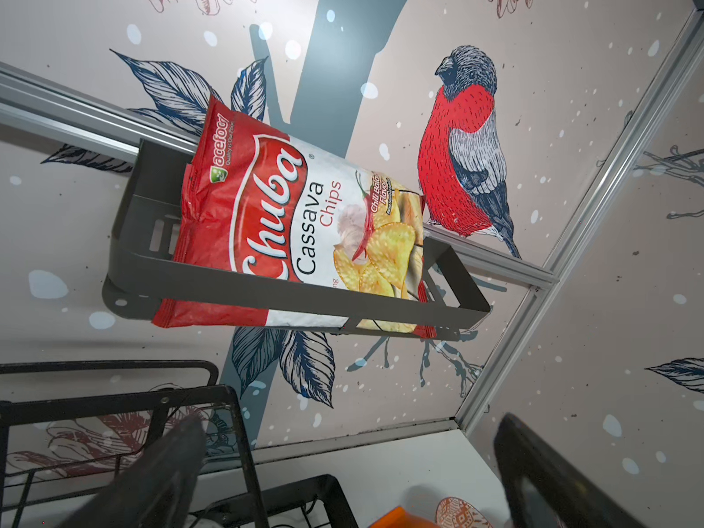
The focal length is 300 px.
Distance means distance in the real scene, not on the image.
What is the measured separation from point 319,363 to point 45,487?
14.89 inches

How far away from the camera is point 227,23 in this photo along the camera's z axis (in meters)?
0.284

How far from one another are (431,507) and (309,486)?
26.2cm

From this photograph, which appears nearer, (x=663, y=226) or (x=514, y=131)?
(x=514, y=131)

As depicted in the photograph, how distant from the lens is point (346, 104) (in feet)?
1.212

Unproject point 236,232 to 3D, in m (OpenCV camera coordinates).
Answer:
(-0.093, -0.024, 0.236)

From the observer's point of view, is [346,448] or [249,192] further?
[346,448]

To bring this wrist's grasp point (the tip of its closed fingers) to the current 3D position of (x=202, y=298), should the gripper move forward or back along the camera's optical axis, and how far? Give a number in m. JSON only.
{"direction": "forward", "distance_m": 0.117}

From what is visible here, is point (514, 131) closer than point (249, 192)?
No

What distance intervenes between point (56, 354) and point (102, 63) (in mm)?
297

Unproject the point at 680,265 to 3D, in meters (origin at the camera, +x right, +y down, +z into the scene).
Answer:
(0.587, 0.002, 0.541)

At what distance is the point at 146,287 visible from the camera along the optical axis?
0.191 meters

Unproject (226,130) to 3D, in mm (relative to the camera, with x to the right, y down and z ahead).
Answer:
(-106, -106, 247)

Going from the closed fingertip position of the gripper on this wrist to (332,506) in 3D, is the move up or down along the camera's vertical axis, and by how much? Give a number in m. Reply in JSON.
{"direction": "down", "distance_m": 0.278}

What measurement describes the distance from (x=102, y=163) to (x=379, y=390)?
58.3 cm

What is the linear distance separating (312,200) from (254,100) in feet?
0.460

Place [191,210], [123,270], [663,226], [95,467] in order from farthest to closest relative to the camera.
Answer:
1. [663,226]
2. [95,467]
3. [191,210]
4. [123,270]

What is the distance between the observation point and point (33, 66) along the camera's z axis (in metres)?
0.238

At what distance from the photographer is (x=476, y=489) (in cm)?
62.2

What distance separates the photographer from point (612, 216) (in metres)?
0.633

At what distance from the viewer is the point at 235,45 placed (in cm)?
29.5

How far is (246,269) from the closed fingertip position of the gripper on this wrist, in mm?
168

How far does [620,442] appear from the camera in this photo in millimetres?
574

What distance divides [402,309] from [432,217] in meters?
0.248

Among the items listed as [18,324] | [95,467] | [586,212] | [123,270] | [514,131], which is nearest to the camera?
[123,270]

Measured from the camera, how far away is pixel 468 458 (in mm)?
694

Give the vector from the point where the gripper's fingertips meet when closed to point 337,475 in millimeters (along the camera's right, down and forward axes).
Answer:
(-24, 296, 429)
